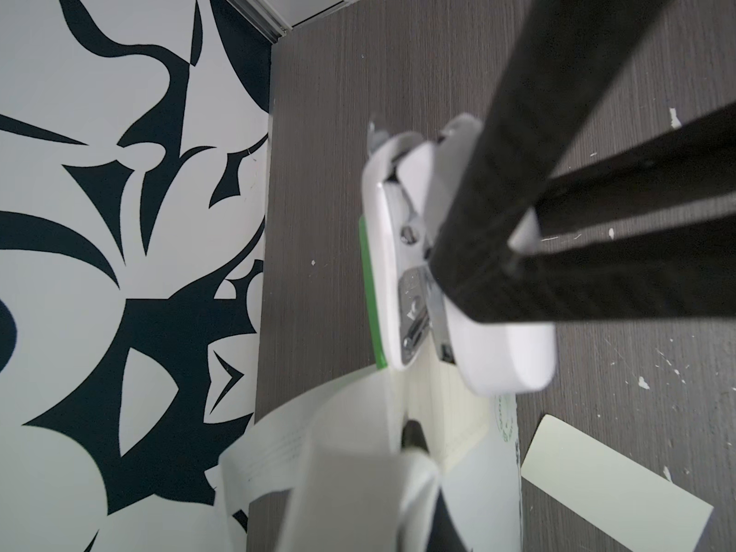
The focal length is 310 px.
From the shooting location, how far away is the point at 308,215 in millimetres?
495

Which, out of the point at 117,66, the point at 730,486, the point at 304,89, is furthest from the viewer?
the point at 304,89

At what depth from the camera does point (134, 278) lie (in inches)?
16.14

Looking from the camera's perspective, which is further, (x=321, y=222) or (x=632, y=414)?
(x=321, y=222)

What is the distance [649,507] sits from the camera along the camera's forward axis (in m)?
0.266

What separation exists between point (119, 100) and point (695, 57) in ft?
2.096

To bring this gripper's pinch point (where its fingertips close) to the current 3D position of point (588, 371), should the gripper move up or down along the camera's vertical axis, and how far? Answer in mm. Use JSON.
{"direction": "down", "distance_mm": 42}

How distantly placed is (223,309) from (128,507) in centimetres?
23.9

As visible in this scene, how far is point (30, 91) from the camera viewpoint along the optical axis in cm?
34.2

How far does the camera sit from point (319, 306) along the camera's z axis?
18.50 inches

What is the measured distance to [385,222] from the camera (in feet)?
0.210

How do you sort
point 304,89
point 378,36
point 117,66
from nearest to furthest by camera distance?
1. point 117,66
2. point 378,36
3. point 304,89

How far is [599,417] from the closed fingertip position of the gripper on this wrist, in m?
0.302

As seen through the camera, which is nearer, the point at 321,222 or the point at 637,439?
the point at 637,439

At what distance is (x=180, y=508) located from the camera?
44.4cm

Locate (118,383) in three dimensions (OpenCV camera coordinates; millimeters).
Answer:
(-292, 118, 395)

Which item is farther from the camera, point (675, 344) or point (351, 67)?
point (351, 67)

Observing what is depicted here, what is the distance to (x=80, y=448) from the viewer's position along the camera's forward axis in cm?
36.7

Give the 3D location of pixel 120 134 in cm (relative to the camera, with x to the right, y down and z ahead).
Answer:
(-30.5, -16.6, 40.4)

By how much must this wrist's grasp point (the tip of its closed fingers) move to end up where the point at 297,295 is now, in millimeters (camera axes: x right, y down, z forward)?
(-115, -20, 397)

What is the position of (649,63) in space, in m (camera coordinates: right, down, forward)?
(0.286, -0.202, 0.285)

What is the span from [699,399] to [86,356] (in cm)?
61.5

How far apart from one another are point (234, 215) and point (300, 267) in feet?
0.465

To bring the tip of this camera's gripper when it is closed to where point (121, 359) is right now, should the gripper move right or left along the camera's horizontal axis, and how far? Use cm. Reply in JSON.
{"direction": "left", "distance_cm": 30.1}

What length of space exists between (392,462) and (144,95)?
535 mm

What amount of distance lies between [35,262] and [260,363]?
28.5 centimetres

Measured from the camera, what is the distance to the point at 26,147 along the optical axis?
339mm
